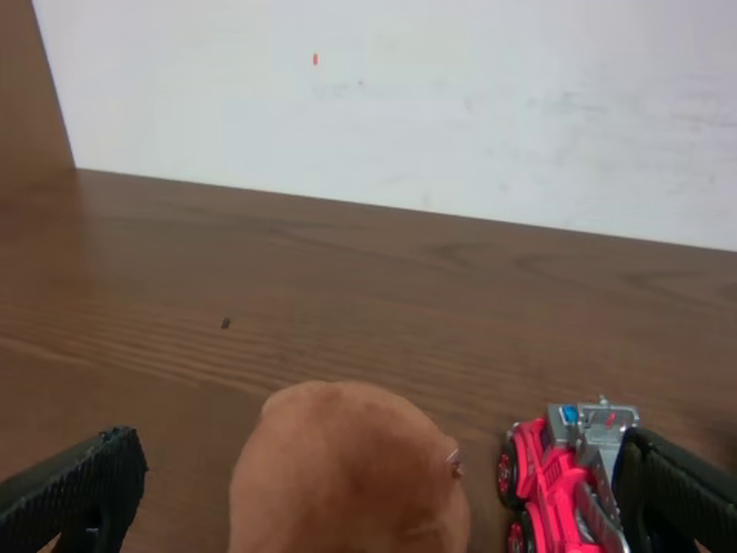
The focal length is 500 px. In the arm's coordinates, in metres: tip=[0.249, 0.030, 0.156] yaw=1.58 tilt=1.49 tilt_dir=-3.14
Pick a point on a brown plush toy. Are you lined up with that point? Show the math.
Brown plush toy: pixel (344, 470)
Spot straight below the gripper: below the image
Offset right in the image ≈ -0.004 m
Offset up in the image ≈ 0.067 m
Image right, in the arm's axes = (cos(yaw), sin(yaw)) = (cos(1.58), sin(1.58)) = (-0.009, 1.000)
Image up, in the arm's axes = (-sin(yaw), cos(yaw)) = (-1.000, -0.009)
Move = offset right * image right + offset up * image up = -0.004 * (-0.009, 1.000) + 0.067 * (-1.000, -0.009) = (-0.067, -0.005) m
New position = tip + move = (0.249, 0.030) + (-0.067, -0.005) = (0.182, 0.025) m
Length of the move = sqrt((-0.067)^2 + (-0.005)^2) = 0.067 m
Lined up (within 0.02 m)? 0.067 >= 0.02, so no
